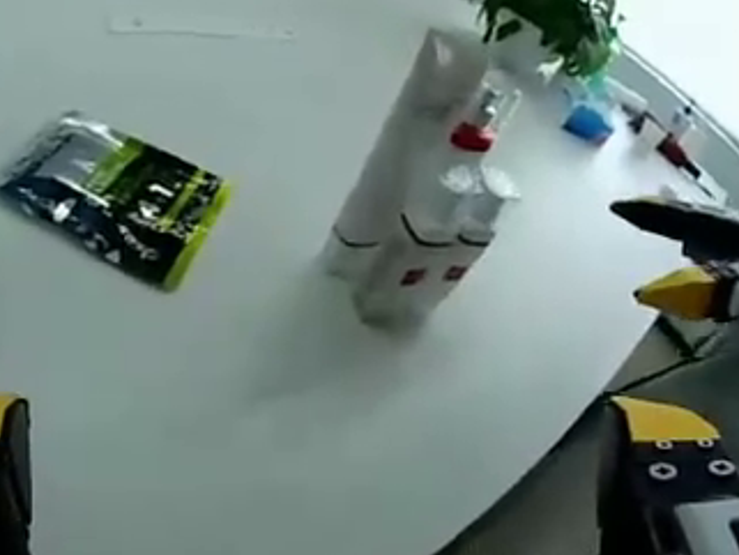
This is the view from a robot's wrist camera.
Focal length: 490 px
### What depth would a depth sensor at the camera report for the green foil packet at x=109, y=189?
Maybe 298 millimeters.

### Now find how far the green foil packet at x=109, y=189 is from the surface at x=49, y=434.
Estimated: 179 millimeters.

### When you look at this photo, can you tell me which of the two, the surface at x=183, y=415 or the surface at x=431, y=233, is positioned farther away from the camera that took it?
The surface at x=431, y=233 is the farther one.

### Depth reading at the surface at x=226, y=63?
Maybe 490 millimeters.

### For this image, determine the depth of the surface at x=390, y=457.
273 millimeters, roughly.

